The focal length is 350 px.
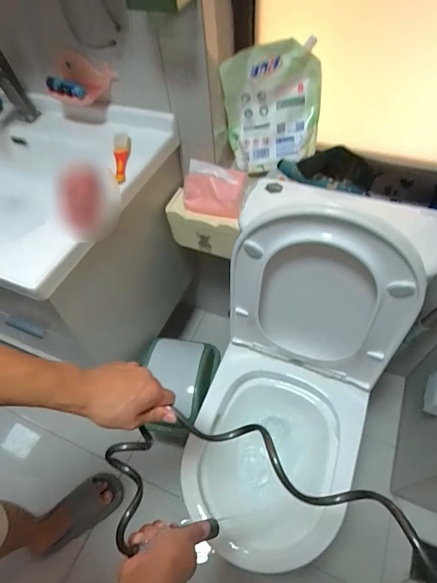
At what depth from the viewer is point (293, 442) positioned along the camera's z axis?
942 mm

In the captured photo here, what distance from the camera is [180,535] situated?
0.456m

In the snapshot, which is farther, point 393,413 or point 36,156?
point 393,413

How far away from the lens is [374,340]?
0.724 m

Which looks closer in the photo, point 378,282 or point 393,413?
point 378,282

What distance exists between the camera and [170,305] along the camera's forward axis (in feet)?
3.976

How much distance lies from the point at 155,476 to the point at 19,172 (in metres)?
0.990

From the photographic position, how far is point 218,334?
5.208ft

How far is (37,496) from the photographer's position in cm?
137.8

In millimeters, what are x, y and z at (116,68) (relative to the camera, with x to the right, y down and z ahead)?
(-221, -482, 760)

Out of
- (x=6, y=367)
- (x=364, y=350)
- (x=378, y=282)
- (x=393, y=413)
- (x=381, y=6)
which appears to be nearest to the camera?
(x=6, y=367)

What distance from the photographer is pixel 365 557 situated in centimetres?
96.8

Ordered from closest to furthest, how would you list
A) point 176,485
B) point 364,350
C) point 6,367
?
point 6,367
point 364,350
point 176,485

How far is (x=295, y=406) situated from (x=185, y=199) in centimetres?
61.3

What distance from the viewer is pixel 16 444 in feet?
4.677

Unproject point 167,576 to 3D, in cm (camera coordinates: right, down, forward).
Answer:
(-5.7, 32.0, 39.5)

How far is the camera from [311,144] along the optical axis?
0.902m

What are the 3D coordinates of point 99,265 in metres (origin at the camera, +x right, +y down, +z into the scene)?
(-0.377, -0.082, 1.112)

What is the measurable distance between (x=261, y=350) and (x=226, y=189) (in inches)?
16.54

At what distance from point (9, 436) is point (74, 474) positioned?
0.306 metres

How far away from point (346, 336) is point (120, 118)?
72.2 centimetres

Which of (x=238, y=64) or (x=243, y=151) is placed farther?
(x=243, y=151)

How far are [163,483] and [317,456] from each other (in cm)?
51.1
